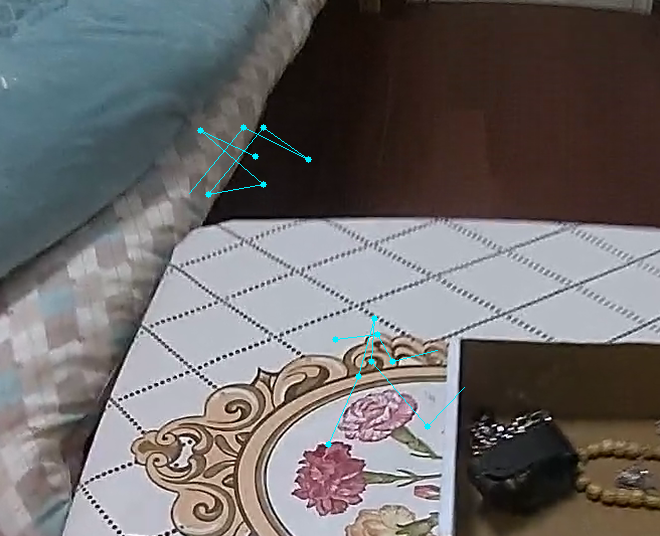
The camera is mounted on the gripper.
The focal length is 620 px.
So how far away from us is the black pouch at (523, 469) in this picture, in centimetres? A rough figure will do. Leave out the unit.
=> 28
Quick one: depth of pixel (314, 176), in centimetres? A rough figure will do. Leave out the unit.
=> 138
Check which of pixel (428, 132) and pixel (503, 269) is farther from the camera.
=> pixel (428, 132)
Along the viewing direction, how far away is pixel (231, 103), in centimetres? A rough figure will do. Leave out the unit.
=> 75
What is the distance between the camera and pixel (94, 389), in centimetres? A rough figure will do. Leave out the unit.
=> 47
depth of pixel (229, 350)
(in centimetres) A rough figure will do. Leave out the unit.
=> 44
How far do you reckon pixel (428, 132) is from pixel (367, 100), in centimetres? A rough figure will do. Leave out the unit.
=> 24
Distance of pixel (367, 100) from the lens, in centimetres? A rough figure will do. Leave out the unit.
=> 162
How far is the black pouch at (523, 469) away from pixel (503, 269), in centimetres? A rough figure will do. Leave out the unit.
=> 21
